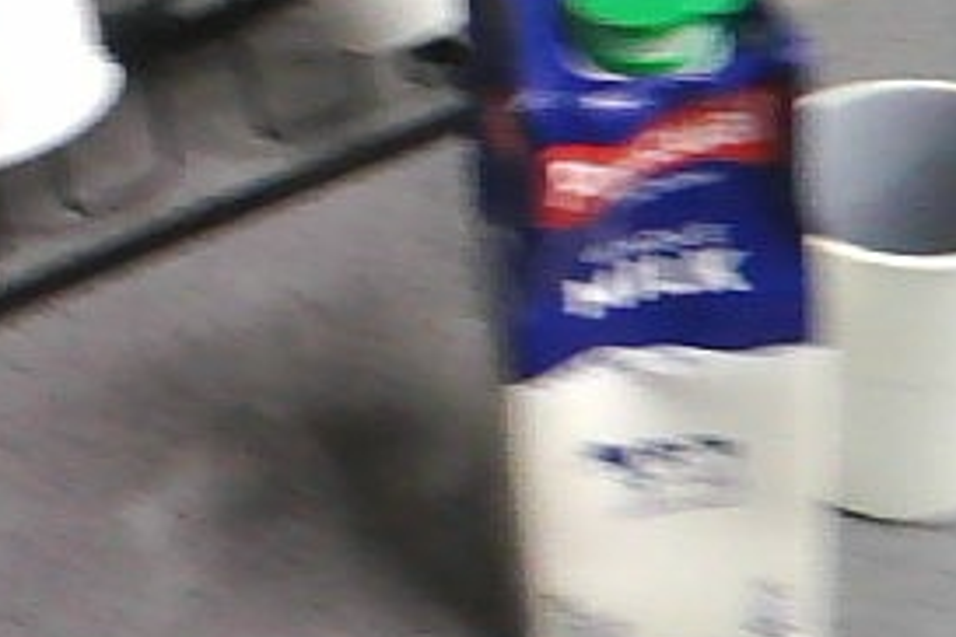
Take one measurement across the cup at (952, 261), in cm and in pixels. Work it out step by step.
True size ≈ 12.1 cm
Edge pixels: (952, 85), (952, 519)
Size in pixels = 519 - 85 = 434 px
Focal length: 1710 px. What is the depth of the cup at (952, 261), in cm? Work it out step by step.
Distance = focal length * true size / size in pixels = 1710 * 12.1 / 434 = 47.7 cm
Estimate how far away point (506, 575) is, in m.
0.50
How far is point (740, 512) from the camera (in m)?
0.43
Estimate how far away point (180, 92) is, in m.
0.70
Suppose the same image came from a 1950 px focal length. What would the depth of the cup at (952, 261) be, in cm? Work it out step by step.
Distance = focal length * true size / size in pixels = 1950 * 12.1 / 434 = 54.4 cm
